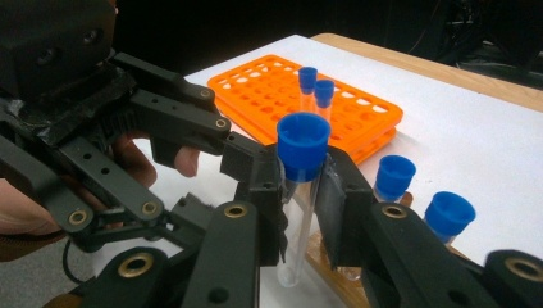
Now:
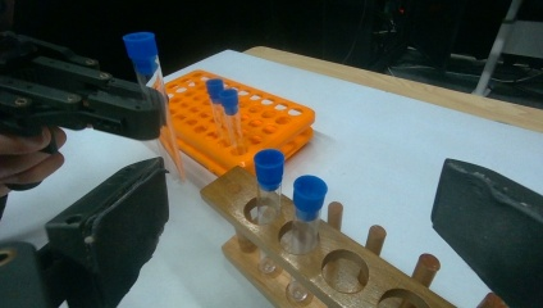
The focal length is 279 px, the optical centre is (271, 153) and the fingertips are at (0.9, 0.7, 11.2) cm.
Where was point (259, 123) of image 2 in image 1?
[340, 118]
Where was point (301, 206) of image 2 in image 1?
[440, 228]
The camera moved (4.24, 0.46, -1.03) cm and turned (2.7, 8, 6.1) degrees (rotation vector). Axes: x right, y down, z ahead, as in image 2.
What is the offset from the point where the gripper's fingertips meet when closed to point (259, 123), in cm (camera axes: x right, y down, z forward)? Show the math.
In image 1: (340, 118)
Lens distortion: small
Corrected for the turn = (340, 118) rotated by (-2.7, -8, -6.1) degrees = (296, 127)
Parallax in x = 296 − 259 = 37 px
Pixels from centre = 296 − 271 = 25 px
Depth = (focal length × move right − pixels from centre × move ahead) ÷ parallax = (279 × 4.24 − 25 × (-1.03)) ÷ 37 = (1182.96 − (-25.75)) ÷ 37 = 1208.71 ÷ 37 = 32.7 cm
Right of the camera = (x − centre x) × depth ÷ focal length = (259 − 271) × 32.7 ÷ 279 = -1.4 cm
Down from the camera = (y − centre y) × depth ÷ focal length = (123 − 153) × 32.7 ÷ 279 = -3.5 cm
From the fingertips = (right, down, depth) − fingertips = (-1.4, -3.5, 32.7) − (0.9, 0.7, 11.2) = (-2.3, -4.2, 21.5) cm
If I closed now, would that point be between the fingertips? no
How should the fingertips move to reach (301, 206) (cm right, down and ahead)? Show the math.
In image 1: (440, 228)
Lens distortion: small
Corrected for the turn = (440, 228) rotated by (-2.7, -8, -6.1) degrees = (399, 221)
Parallax in x = 399 − 301 = 98 px
Pixels from centre = 399 − 271 = 128 px
Depth = (focal length × move right − pixels from centre × move ahead) ÷ parallax = (279 × 4.24 − 128 × (-1.03)) ÷ 98 = (1182.96 − (-131.84)) ÷ 98 = 1314.8 ÷ 98 = 13.4 cm
Right of the camera = (x − centre x) × depth ÷ focal length = (301 − 271) × 13.4 ÷ 279 = 1.4 cm
Down from the camera = (y − centre y) × depth ÷ focal length = (206 − 153) × 13.4 ÷ 279 = 2.5 cm
From the fingertips = (right, down, depth) − fingertips = (1.4, 2.5, 13.4) − (0.9, 0.7, 11.2) = (0.5, 1.8, 2.2) cm
If I closed now, would that point be between the fingertips? no
